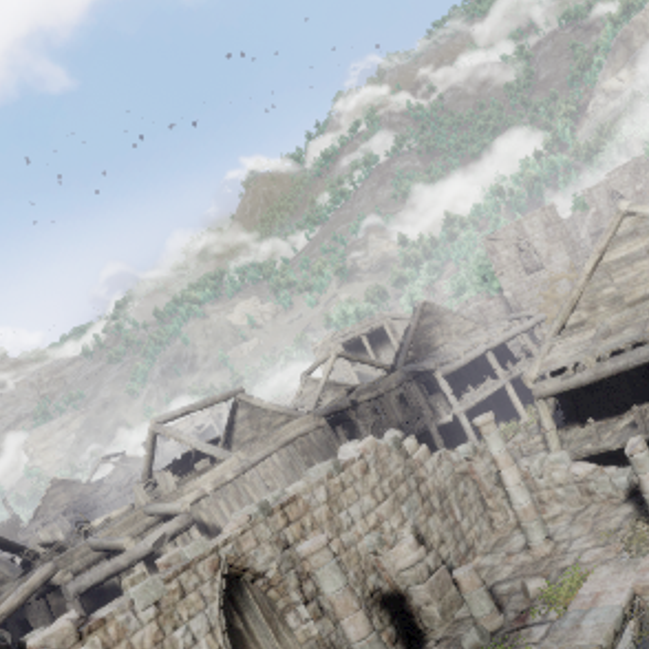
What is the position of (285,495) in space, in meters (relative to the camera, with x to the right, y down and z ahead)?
(-0.82, 4.06, 16.42)

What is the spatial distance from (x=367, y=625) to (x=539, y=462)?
9.56 m

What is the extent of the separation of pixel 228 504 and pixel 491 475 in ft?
40.3

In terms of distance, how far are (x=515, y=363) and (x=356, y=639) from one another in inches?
1338

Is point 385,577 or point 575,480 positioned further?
point 575,480

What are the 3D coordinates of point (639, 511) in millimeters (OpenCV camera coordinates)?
(8234, 4911, 17089)

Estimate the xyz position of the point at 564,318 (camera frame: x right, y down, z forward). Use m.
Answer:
(8.28, -0.11, 23.41)

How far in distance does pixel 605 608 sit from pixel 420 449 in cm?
770

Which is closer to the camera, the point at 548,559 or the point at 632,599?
the point at 632,599

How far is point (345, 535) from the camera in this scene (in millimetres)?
16447

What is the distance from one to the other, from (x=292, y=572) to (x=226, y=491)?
47.9 feet

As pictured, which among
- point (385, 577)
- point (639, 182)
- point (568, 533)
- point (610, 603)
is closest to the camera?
point (610, 603)

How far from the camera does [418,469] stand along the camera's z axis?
19.1 meters

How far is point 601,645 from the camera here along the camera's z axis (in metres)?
11.3

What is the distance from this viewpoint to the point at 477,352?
128 feet

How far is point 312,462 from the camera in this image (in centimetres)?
3219

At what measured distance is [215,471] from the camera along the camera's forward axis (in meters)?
29.3

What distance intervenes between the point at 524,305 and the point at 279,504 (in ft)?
141

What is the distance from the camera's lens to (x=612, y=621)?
39.0ft

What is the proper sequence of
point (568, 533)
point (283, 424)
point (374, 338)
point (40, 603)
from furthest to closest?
point (374, 338)
point (283, 424)
point (40, 603)
point (568, 533)

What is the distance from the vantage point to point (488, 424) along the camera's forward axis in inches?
693

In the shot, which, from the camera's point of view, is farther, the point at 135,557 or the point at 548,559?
the point at 135,557

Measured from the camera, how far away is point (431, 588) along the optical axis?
16335 mm
